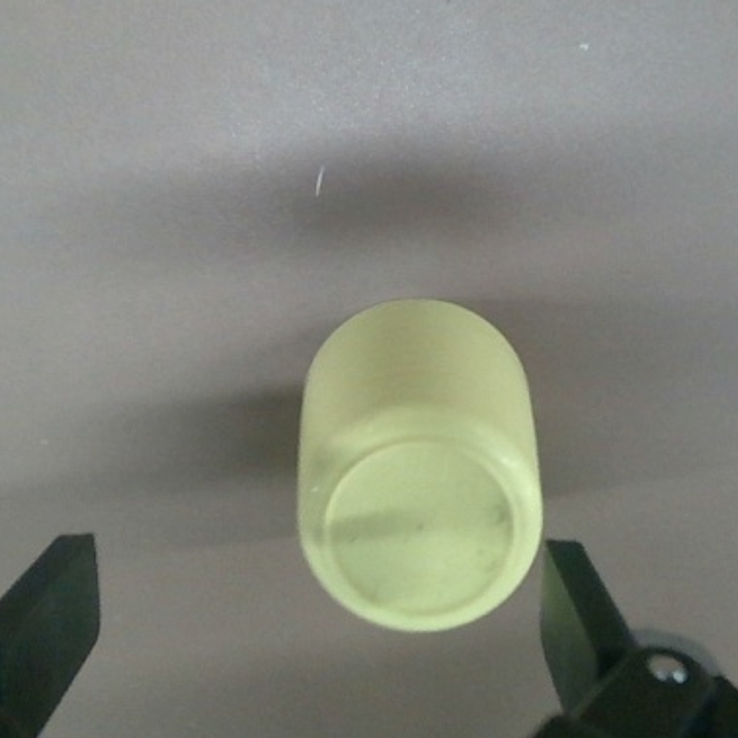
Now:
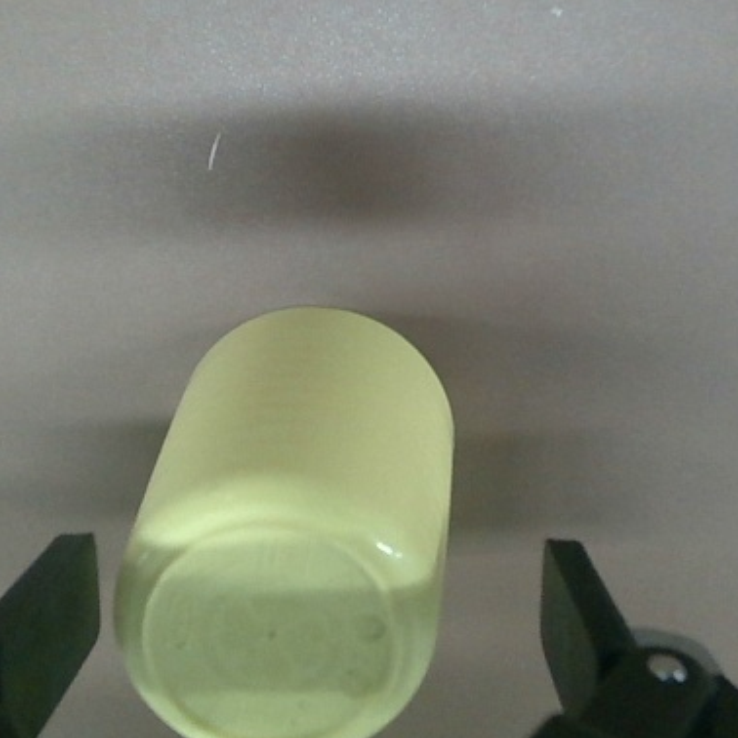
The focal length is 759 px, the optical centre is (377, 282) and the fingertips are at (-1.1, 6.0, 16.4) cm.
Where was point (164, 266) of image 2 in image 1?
[278, 277]
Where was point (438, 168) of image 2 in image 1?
[499, 179]
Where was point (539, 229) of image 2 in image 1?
[586, 221]
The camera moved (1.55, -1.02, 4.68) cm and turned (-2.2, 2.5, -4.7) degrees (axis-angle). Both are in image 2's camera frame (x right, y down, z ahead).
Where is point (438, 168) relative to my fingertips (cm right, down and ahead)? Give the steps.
In image 1: (499, 179)
Lens distortion: small
Corrected for the turn = (499, 179) rotated by (2.2, -2.5, 4.7) degrees = (475, 159)
Parallax in x = 475 - 438 = 37 px
Pixels from centre = 475 - 377 = 98 px
Depth = (focal length × move right - pixels from centre × move ahead) / parallax = (759 × 1.55 - 98 × 4.68) / 37 = (1176.45 - 458.64) / 37 = 717.81 / 37 = 19.4 cm
Right of the camera = (x - centre x) × depth / focal length = (438 - 377) × 19.4 / 759 = 1.6 cm
Down from the camera = (y - centre y) × depth / focal length = (168 - 282) × 19.4 / 759 = -2.9 cm
From the fingertips = (right, down, depth) - fingertips = (1.6, -2.9, 19.4) - (-1.1, 6.0, 16.4) = (2.7, -8.9, 3.0) cm
Between the fingers? no
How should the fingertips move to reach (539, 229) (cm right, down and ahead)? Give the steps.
In image 1: (586, 221)
Lens distortion: small
Corrected for the turn = (586, 221) rotated by (2.2, -2.5, 4.7) degrees = (557, 208)
Parallax in y = 208 - 229 = -21 px
Pixels from centre = 208 - 282 = -74 px
Depth = (focal length × move down - pixels from centre × move ahead) / parallax = (759 × (-1.02) - (-74) × 4.68) / (-21) = (-774.18 - (-346.32)) / (-21) = -427.86 / (-21) = 20.4 cm
Right of the camera = (x - centre x) × depth / focal length = (539 - 377) × 20.4 / 759 = 4.4 cm
Down from the camera = (y - centre y) × depth / focal length = (229 - 282) × 20.4 / 759 = -1.4 cm
From the fingertips = (right, down, depth) - fingertips = (4.4, -1.4, 20.4) - (-1.1, 6.0, 16.4) = (5.5, -7.4, 4.0) cm
Between the fingers? no
